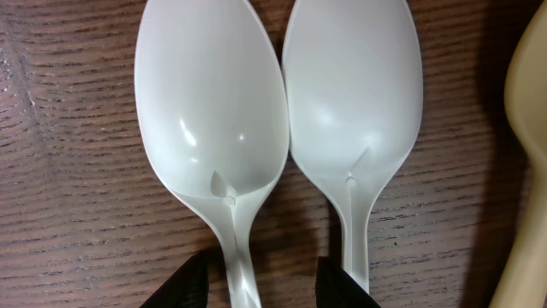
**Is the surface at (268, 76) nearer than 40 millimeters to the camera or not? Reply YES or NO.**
NO

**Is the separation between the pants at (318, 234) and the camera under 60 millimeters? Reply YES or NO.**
Not in the image

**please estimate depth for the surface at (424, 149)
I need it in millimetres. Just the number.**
92

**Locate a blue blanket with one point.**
Not in the image

